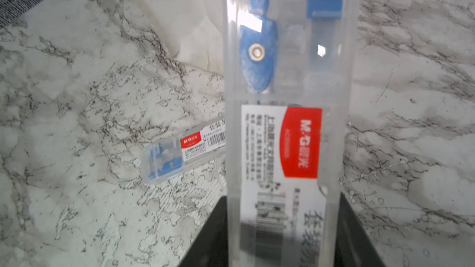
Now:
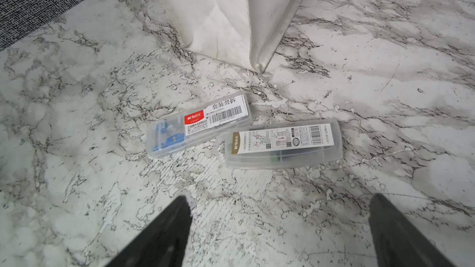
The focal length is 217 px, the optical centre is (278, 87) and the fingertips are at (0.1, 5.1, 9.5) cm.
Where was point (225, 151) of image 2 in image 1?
[226, 174]
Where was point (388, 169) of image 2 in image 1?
[386, 183]
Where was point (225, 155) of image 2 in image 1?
[226, 177]
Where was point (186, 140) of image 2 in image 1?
[185, 166]
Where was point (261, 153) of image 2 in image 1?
[264, 176]
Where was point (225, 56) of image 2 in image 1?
[217, 68]
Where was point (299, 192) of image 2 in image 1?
[303, 213]
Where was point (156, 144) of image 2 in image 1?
[152, 171]
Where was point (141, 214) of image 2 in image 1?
[143, 246]
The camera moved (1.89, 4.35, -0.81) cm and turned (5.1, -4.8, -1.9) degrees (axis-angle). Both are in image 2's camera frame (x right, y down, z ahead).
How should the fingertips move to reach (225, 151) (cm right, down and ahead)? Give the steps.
Match in image 1: (226, 174)
Lens distortion: small
With the camera's turn undone = (226, 174) rotated by (-5.1, 4.8, 1.9) degrees = (240, 194)
Disparity in y = 194 − 151 = 43 px
Pixels from centre = 194 − 87 = 107 px
Depth = (focal length × move down − pixels from centre × move ahead) / disparity = (217 × 4.35 − 107 × (-0.81)) / 43 = (943.95 − (-86.67)) / 43 = 1030.62 / 43 = 24.0 cm
Right of the camera ≈ -5.9 cm
Down from the camera ≈ 6.6 cm
From the fingertips = (right, down, depth) − fingertips = (-5.9, 6.6, 24.0) − (0.1, 5.1, 9.5) = (-6.0, 1.5, 14.5) cm
Is that point where the fingertips would close? no
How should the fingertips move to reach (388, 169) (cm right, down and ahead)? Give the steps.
Match in image 1: (386, 183)
Lens distortion: small
With the camera's turn undone = (386, 183) rotated by (-5.1, 4.8, 1.9) degrees = (412, 217)
Disparity in y = 217 − 169 = 48 px
Pixels from centre = 217 − 87 = 130 px
Depth = (focal length × move down − pixels from centre × move ahead) / disparity = (217 × 4.35 − 130 × (-0.81)) / 48 = (943.95 − (-105.3)) / 48 = 1049.25 / 48 = 21.9 cm
Right of the camera ≈ 11.1 cm
Down from the camera ≈ 7.8 cm
From the fingertips = (right, down, depth) − fingertips = (11.1, 7.8, 21.9) − (0.1, 5.1, 9.5) = (11.0, 2.7, 12.4) cm
Is that point where the fingertips would close? no
